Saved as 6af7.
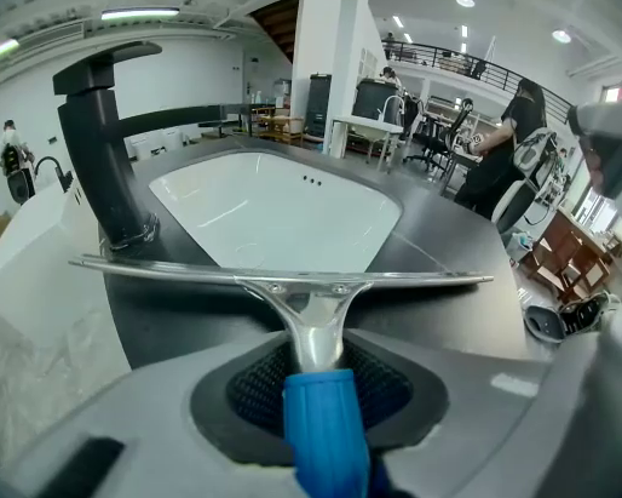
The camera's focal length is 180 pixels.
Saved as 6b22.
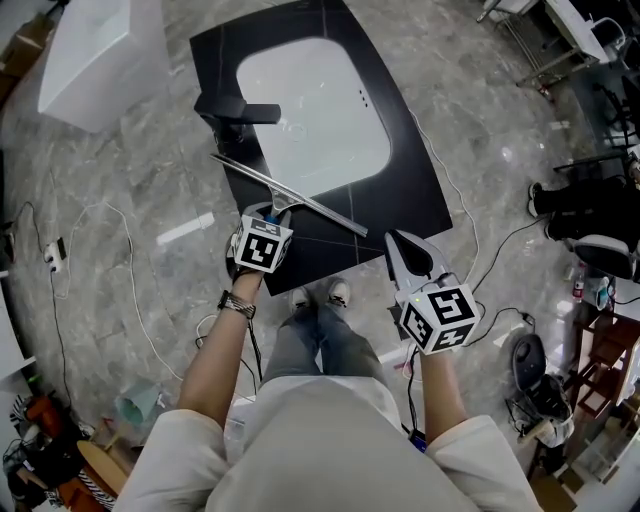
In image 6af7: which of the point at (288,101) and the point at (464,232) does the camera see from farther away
the point at (288,101)
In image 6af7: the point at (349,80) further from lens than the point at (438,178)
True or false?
false
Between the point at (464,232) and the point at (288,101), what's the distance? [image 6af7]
approximately 149.9 in
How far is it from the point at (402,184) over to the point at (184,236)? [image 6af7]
approximately 15.5 in
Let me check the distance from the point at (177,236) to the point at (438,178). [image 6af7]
approximately 115.0 in
